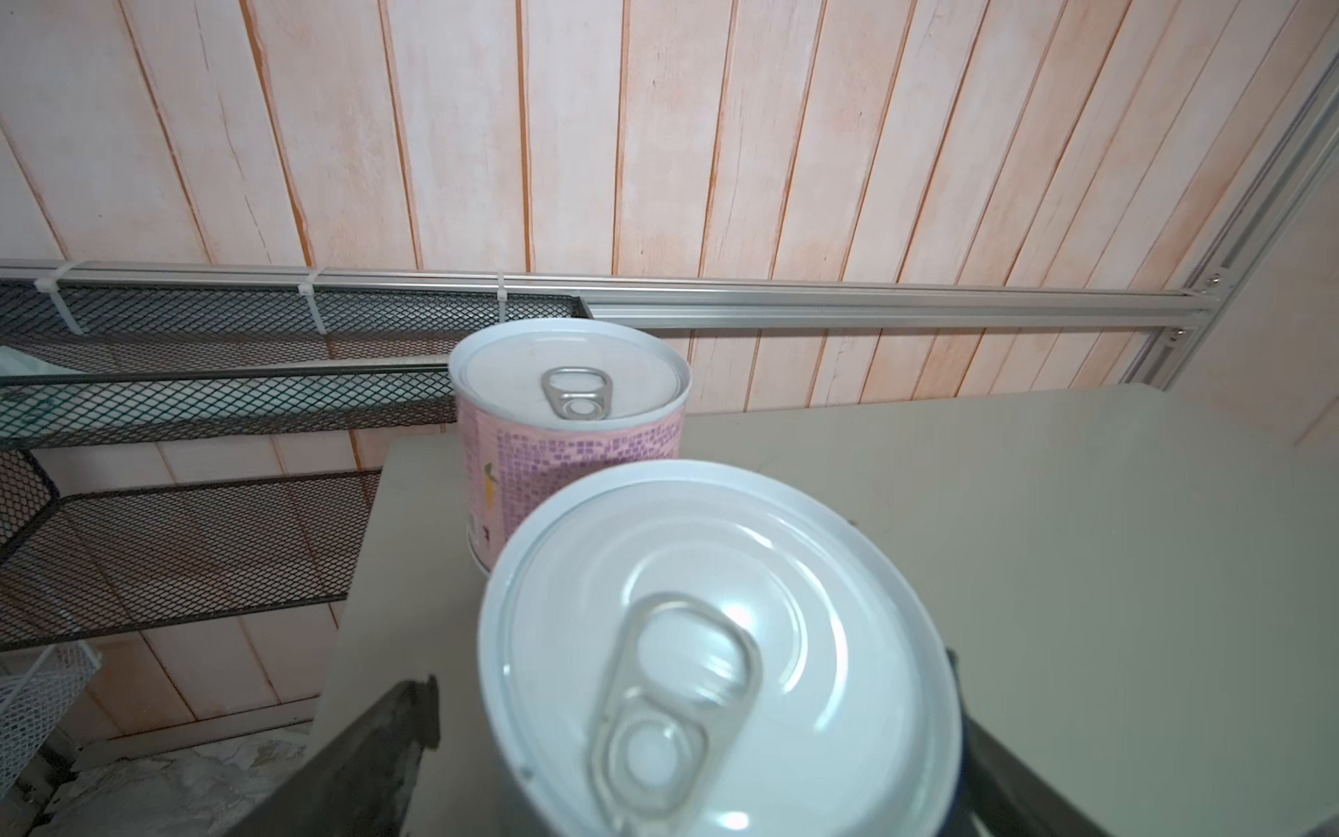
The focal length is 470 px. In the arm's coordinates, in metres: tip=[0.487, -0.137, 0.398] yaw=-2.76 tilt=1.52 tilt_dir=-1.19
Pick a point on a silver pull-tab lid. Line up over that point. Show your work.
Silver pull-tab lid: pixel (723, 653)
Spot straight below the gripper: (651, 703)
Offset right in the image ≈ 0.010 m
Offset up in the image ≈ -0.008 m, after correcting for the viewing angle (in raw pixels, the point is above the landing spot)
Image right, in the arm's axes = (cos(yaw), sin(yaw)) = (cos(-2.76), sin(-2.76)) = (-0.928, -0.372)
Image up, in the arm's axes = (-sin(yaw), cos(yaw)) = (0.372, -0.928)
Move = offset right * image right + offset up * image up = 0.010 * (-0.928, -0.372) + (-0.008) * (0.372, -0.928) = (-0.012, 0.004) m
Goal = tip + move = (0.487, -0.137) + (-0.012, 0.004) = (0.475, -0.133) m
Length of the move = sqrt((-0.012)^2 + 0.004^2) = 0.013 m
Lined up already (within 0.02 m)? 0.013 < 0.02, so yes
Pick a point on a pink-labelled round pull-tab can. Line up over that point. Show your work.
Pink-labelled round pull-tab can: pixel (573, 434)
Spot straight below the gripper: (651, 703)
Offset right in the image ≈ -0.022 m
Offset up in the image ≈ 0.048 m
Image right, in the arm's axes = (cos(yaw), sin(yaw)) = (cos(-2.76), sin(-2.76)) = (-0.928, -0.372)
Image up, in the arm's axes = (-sin(yaw), cos(yaw)) = (0.372, -0.928)
Move = offset right * image right + offset up * image up = -0.022 * (-0.928, -0.372) + 0.048 * (0.372, -0.928) = (0.038, -0.036) m
Goal = tip + move = (0.487, -0.137) + (0.038, -0.036) = (0.525, -0.173) m
Length of the move = sqrt(0.038^2 + (-0.036)^2) = 0.052 m
Lined up already (within 0.02 m)? 0.052 >= 0.02, so no
